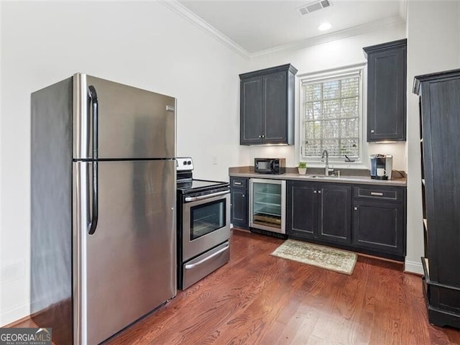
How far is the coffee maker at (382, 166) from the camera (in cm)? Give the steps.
Edge pixels: (381, 154), (381, 179)
Real size: about 32.9 cm
Size in pixels = 179 - 154 = 25 px
Focal length: about 250 px
Depth = focal length * real size / size in pixels = 250 * 32.9 / 25 = 329.0 cm
